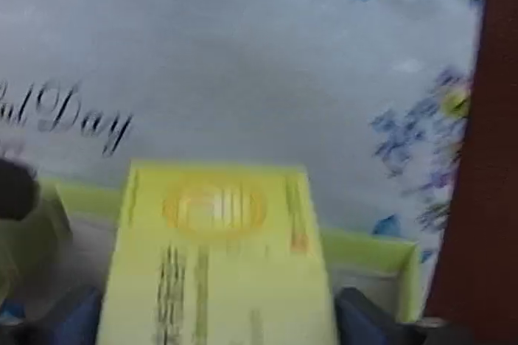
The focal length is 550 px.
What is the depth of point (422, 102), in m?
0.23
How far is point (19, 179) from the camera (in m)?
0.14
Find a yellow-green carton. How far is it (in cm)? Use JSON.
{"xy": [215, 305], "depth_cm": 12.9}
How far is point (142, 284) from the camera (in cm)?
13.3
